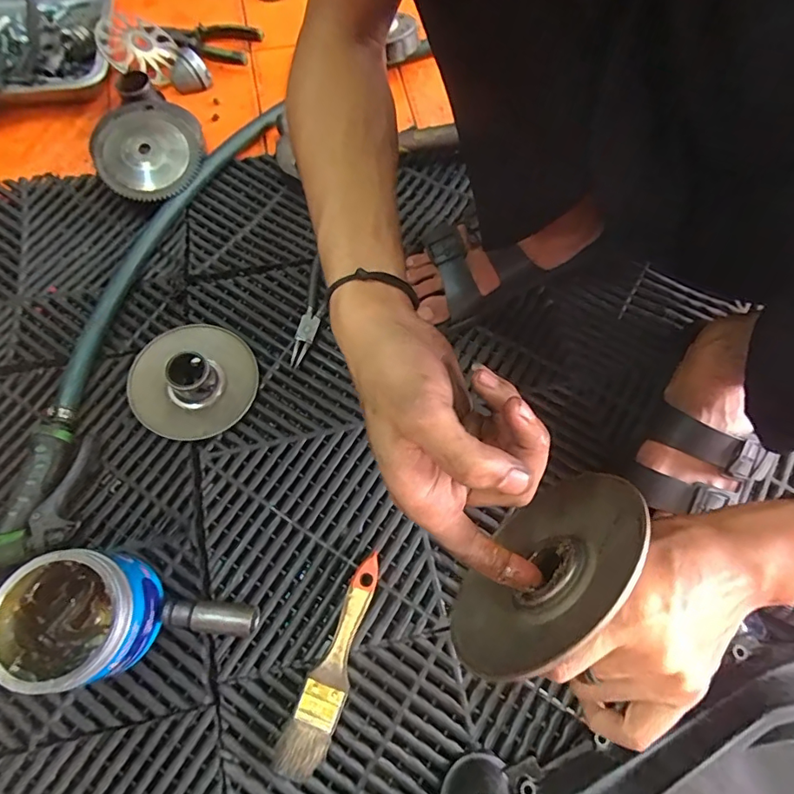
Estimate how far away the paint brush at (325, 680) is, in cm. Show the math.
Edge pixels: (377, 552), (276, 773)
Physical size parallel to the image plane ≈ 20.8 cm
Apparent size = √((377 − 276)² + (773 − 552)²) = 243 px
Focal length ≈ 490 px
Depth = focal length × physical size ÷ apparent size = 490 × 20.8 ÷ 243 = 41.9 cm
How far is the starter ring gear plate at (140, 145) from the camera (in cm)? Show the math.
Edge pixels: (90, 151), (205, 151)
Physical size parallel to the image plane ≈ 14.0 cm
Apparent size = 205 − 90 = 115 px
Depth = focal length × physical size ÷ apparent size = 490 × 14.0 ÷ 115 = 59.7 cm
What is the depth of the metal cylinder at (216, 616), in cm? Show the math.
Edge pixels: (162, 612), (259, 623)
Physical size parallel to the image plane ≈ 8.6 cm
Apparent size = √((259 − 162)² + (623 − 612)²) = 98 px
Depth = focal length × physical size ÷ apparent size = 490 × 8.6 ÷ 98 = 43.0 cm
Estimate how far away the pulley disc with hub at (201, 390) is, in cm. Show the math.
Edge pixels: (126, 383), (260, 383)
Physical size parallel to the image plane ≈ 13.8 cm
Apparent size = 260 − 126 = 134 px
Depth = focal length × physical size ÷ apparent size = 490 × 13.8 ÷ 134 = 50.5 cm
